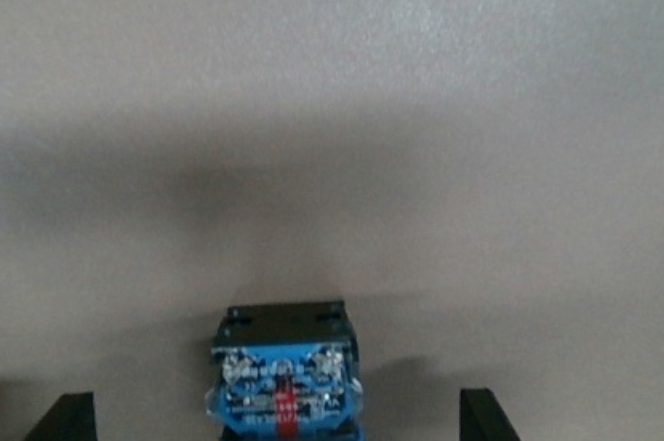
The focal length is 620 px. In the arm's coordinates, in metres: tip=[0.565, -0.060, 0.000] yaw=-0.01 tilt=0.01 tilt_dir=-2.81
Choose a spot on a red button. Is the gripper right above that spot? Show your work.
Red button: at (285, 405)
Going straight down, the gripper lands at: (277, 401)
Offset right in the image: about 0.003 m
Offset up in the image: about 0.007 m
Image right, in the arm's axes = (cos(yaw), sin(yaw)) = (cos(-0.01), sin(-0.01)) = (1.000, -0.010)
Image up, in the arm's axes = (-sin(yaw), cos(yaw)) = (0.010, 1.000)
Move = offset right * image right + offset up * image up = 0.003 * (1.000, -0.010) + 0.007 * (0.010, 1.000) = (0.003, 0.007) m
New position = tip + move = (0.565, -0.060) + (0.003, 0.007) = (0.568, -0.053) m
Length of the move = sqrt(0.003^2 + 0.007^2) = 0.008 m
Lined up (within 0.02 m)? 0.008 < 0.02, so yes
